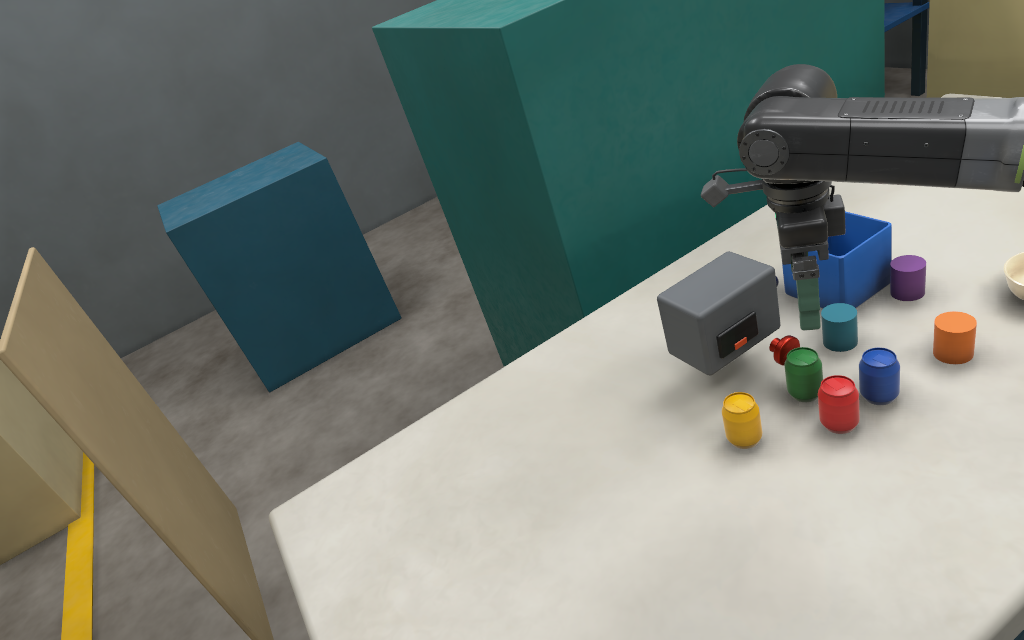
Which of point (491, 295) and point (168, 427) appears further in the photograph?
point (491, 295)

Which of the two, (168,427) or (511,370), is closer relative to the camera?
(511,370)

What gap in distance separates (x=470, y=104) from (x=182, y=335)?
9.915 ft

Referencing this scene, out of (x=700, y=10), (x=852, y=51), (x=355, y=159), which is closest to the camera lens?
(x=700, y=10)

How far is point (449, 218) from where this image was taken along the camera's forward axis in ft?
7.070

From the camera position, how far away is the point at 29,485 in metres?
2.587

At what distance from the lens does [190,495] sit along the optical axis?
1.664 m

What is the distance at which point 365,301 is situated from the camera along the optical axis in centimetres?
317.1

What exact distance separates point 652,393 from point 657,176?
651mm

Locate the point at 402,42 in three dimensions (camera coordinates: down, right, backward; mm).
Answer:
(-711, -281, -1731)

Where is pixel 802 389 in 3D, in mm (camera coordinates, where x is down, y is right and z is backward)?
(104, 434, -1008)

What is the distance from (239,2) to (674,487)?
11.969ft

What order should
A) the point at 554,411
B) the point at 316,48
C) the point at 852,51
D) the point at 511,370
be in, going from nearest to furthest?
1. the point at 554,411
2. the point at 511,370
3. the point at 852,51
4. the point at 316,48

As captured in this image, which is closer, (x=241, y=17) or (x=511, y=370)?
(x=511, y=370)

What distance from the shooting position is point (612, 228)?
1580mm

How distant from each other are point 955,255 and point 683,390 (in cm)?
56.0

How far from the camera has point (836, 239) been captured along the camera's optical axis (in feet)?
4.102

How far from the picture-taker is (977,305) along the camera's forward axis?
1.088 meters

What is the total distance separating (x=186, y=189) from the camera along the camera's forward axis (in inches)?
148.26

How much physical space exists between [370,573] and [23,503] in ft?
7.639

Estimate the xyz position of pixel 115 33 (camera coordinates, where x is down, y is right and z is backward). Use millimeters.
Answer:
(-1427, -1975, -3364)

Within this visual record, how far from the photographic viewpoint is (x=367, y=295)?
124.60 inches

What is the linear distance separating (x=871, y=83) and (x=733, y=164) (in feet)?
1.706
